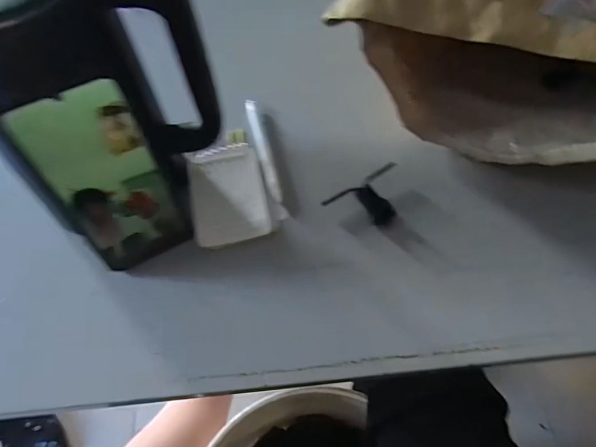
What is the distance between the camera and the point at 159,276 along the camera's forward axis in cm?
37.2

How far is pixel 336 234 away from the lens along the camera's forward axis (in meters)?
0.39

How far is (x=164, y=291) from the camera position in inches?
14.41

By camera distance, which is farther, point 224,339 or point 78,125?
point 224,339

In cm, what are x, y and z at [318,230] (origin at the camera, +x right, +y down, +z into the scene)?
(1.9, 0.7, 38.9)

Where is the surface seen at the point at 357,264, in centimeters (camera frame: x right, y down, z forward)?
(5.4, 3.7, 37.5)

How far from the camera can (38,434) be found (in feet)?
2.55

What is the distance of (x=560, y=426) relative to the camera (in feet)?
2.56

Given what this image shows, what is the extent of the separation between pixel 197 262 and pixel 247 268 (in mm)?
46

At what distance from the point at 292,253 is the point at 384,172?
122 millimetres

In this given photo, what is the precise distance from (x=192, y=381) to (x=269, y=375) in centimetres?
6.2

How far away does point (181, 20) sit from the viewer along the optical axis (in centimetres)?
30.2

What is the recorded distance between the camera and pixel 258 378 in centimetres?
32.6

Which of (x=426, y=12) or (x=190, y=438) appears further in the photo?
(x=190, y=438)

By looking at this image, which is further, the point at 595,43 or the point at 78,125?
the point at 595,43

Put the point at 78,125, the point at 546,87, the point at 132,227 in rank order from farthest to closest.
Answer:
the point at 546,87
the point at 132,227
the point at 78,125

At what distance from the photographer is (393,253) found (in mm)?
379

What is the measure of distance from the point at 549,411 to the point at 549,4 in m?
0.74

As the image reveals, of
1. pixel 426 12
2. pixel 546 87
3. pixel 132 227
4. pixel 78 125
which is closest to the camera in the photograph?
pixel 78 125

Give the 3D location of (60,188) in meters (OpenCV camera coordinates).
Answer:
(-0.172, -0.025, 0.300)

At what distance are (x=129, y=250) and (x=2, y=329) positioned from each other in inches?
4.79

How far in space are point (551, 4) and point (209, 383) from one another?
451 mm

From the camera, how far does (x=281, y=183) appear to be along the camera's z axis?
41.2 centimetres
